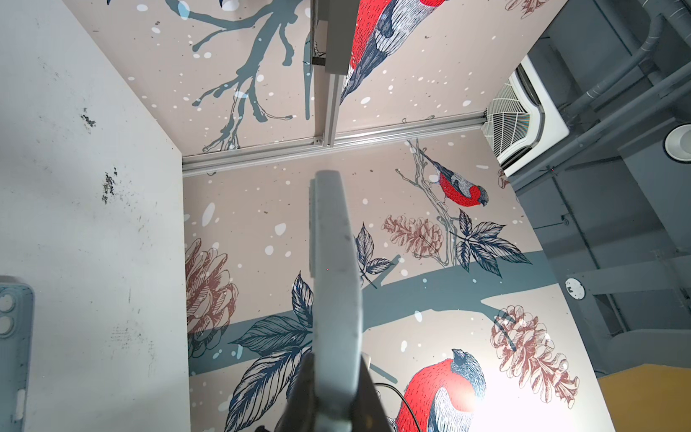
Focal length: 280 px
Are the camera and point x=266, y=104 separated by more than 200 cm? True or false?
false

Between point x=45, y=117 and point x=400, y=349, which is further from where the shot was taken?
point x=400, y=349

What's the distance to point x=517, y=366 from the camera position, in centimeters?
73.0

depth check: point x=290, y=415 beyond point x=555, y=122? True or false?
false

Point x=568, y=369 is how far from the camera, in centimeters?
74.1

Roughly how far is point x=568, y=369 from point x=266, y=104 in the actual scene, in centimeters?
96.3

